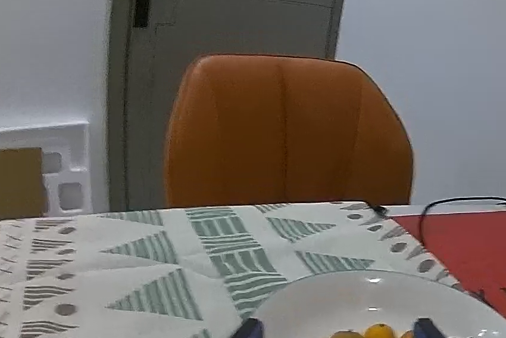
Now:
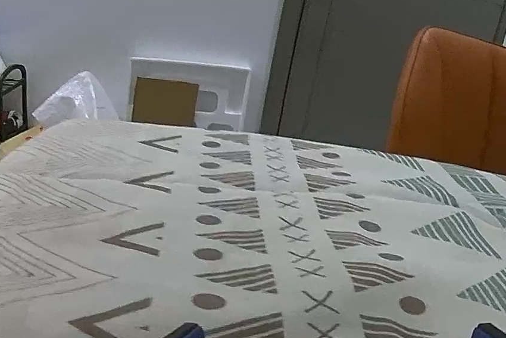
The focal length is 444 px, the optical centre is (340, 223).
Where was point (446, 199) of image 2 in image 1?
[165, 256]
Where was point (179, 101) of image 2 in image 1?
[25, 167]
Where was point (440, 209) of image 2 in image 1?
[152, 271]
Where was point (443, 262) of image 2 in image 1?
out of view
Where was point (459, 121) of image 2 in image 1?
[247, 147]
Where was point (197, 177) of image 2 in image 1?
out of view
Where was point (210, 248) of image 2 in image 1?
out of view
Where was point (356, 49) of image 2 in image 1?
hidden
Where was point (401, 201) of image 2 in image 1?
[113, 271]
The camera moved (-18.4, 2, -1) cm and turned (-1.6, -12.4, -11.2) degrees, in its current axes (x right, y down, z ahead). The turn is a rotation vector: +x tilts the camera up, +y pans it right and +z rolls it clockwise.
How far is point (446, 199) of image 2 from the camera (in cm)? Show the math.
In image 1: (165, 256)
Lens distortion: too large to triangulate
Depth by eye ~ 43.2 cm
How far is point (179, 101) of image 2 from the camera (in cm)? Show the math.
In image 1: (25, 167)
Lens distortion: too large to triangulate
Depth by eye ~ 152.7 cm
